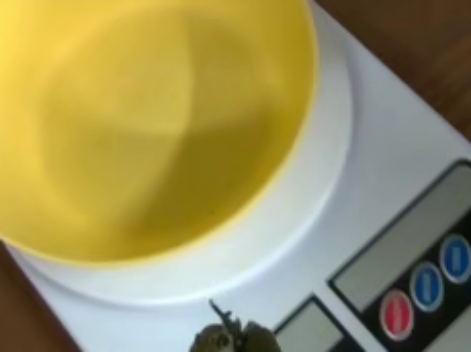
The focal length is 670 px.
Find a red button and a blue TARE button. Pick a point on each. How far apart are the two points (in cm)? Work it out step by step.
Red button: pixel (396, 305), depth ≈ 22.7 cm
Blue TARE button: pixel (455, 254), depth ≈ 23.0 cm
Offset across the image ≈ 2.7 cm
Depth offset = 23.0 - 22.7 = 0.3 cm
Total distance = √(offset across the image² + depth offset²) = √(2.7² + 0.3²) = 2.7 cm
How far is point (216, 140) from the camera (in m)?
0.232
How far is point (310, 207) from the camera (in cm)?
22.7
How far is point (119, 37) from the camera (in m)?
0.249
